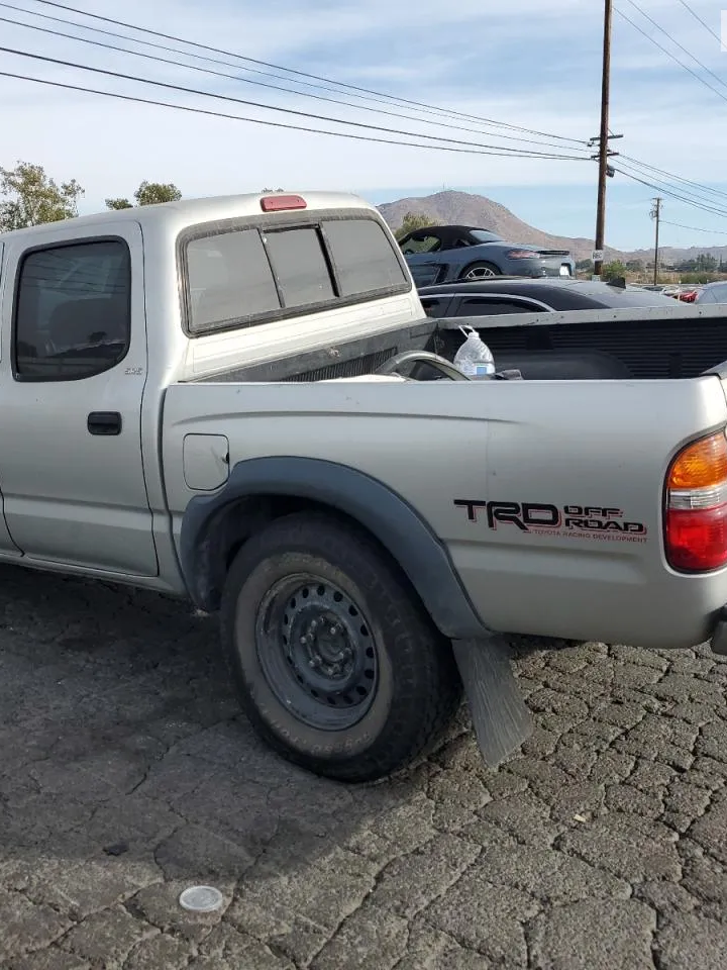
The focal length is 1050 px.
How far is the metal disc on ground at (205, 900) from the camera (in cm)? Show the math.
Endpoints: (178, 899), (226, 899)
Actual size ≈ 13.2 cm
Size in the image = 226 - 178 = 48 px
Depth = focal length * actual size / size in the image = 1050 * 13.2 / 48 = 288.8 cm
